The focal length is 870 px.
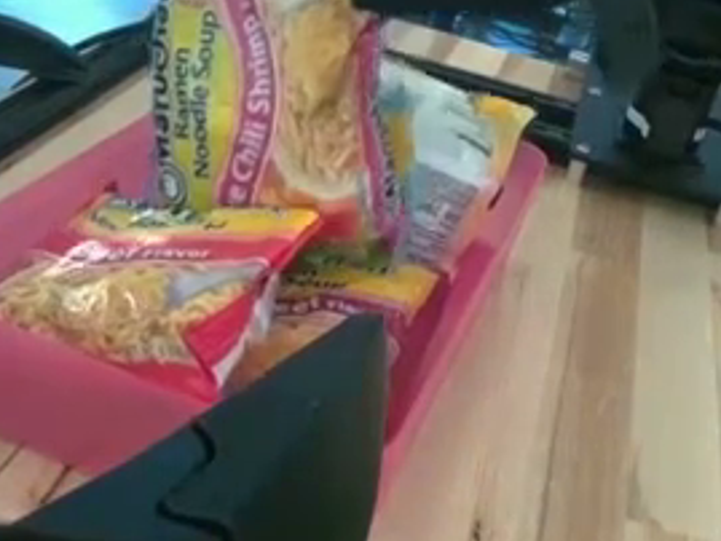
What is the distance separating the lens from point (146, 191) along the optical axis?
0.422 metres

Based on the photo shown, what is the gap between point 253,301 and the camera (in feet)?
1.014

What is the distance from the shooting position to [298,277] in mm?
372

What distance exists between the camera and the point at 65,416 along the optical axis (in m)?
0.327

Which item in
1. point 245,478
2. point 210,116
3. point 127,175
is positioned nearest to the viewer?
point 245,478

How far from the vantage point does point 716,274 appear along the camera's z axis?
0.515 meters

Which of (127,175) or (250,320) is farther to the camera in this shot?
(127,175)

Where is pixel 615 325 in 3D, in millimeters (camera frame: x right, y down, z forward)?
(139, 30, 462)

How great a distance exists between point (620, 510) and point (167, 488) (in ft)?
1.078

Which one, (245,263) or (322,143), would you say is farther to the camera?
(322,143)

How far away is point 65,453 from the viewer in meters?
0.343

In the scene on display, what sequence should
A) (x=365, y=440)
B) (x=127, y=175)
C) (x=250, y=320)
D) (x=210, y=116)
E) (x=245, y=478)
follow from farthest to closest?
1. (x=127, y=175)
2. (x=210, y=116)
3. (x=250, y=320)
4. (x=365, y=440)
5. (x=245, y=478)

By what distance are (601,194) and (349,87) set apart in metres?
0.276

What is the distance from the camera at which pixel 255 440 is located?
7.4cm

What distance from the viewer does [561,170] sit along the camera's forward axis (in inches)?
23.34

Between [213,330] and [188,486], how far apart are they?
234 millimetres

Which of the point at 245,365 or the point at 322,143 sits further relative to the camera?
the point at 322,143

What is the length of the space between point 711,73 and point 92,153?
0.377 meters

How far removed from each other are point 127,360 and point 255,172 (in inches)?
3.94

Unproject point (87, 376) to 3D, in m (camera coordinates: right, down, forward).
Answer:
(-0.088, 0.034, 0.306)

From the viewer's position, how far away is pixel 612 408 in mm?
409

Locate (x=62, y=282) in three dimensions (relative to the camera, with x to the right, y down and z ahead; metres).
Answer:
(-0.104, 0.003, 0.330)

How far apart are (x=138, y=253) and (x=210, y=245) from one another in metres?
0.026
